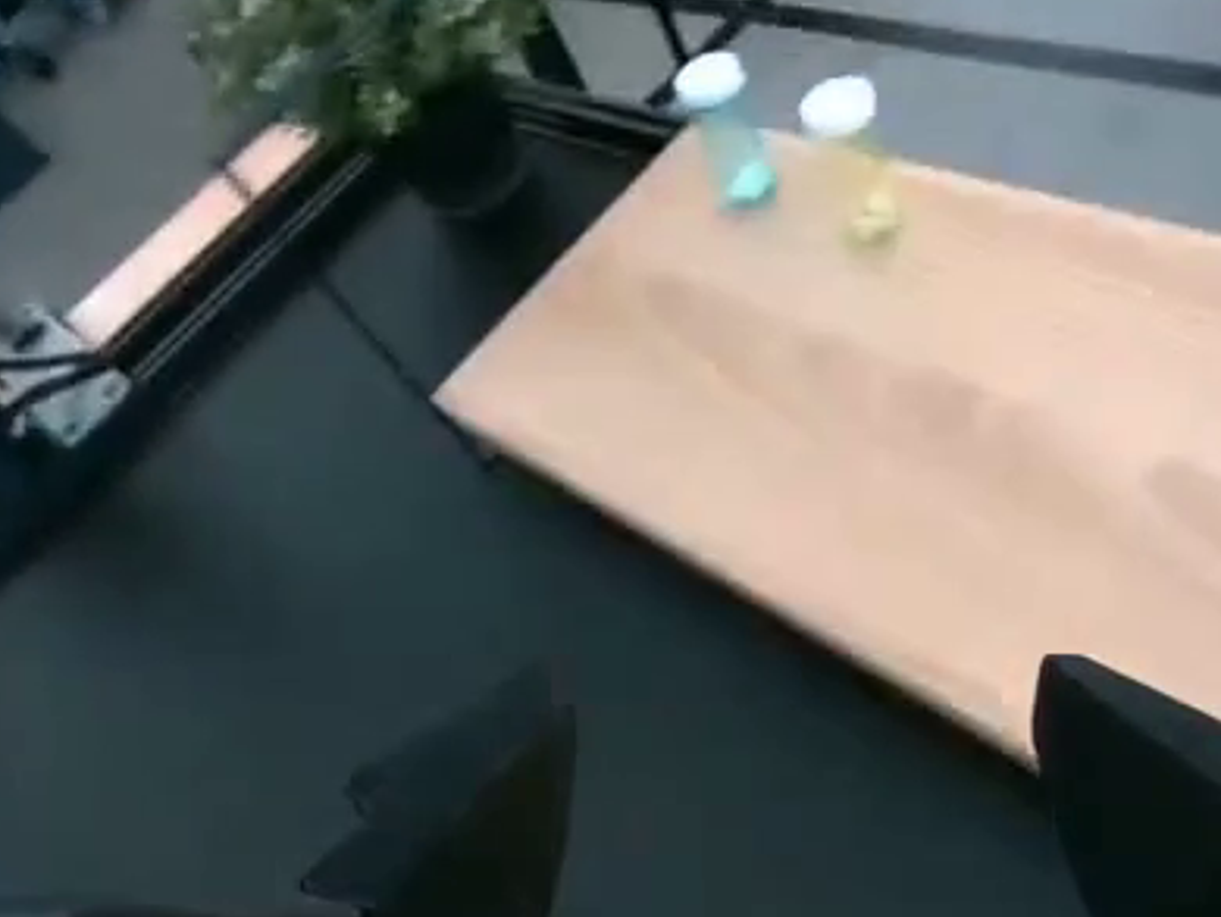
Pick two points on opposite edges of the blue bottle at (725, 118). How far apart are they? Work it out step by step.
Actual size ≈ 6.5 cm
Opposite edges: (698, 56), (762, 202)
Size in the image = √((762 - 698)² + (202 - 56)²) = 159 px
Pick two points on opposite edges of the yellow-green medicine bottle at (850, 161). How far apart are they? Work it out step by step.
Actual size ≈ 6.5 cm
Opposite edges: (832, 78), (868, 244)
Size in the image = √((868 - 832)² + (244 - 78)²) = 170 px
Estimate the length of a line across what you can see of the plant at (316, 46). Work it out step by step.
Actual size ≈ 15.1 cm
Opposite edges: (192, 46), (515, 46)
Size in the image = 515 - 192 = 323 px
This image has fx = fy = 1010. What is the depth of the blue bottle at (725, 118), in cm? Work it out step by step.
Distance = focal length × actual size / size in the image = 1010 × 6.5 / 159 = 41.3 cm
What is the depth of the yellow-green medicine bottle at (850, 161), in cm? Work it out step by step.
Distance = focal length × actual size / size in the image = 1010 × 6.5 / 170 = 38.6 cm
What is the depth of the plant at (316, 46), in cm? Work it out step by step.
Distance = focal length × actual size / size in the image = 1010 × 15.1 / 323 = 47.2 cm
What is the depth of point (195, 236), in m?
0.70
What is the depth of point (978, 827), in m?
0.31
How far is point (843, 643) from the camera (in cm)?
31.5
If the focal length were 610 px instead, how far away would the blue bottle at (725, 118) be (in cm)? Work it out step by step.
Distance = focal length × actual size / size in the image = 610 × 6.5 / 159 = 24.9 cm
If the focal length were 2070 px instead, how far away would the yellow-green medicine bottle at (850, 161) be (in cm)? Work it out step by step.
Distance = focal length × actual size / size in the image = 2070 × 6.5 / 170 = 79.1 cm
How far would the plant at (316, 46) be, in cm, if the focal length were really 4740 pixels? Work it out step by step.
Distance = focal length × actual size / size in the image = 4740 × 15.1 / 323 = 221.6 cm
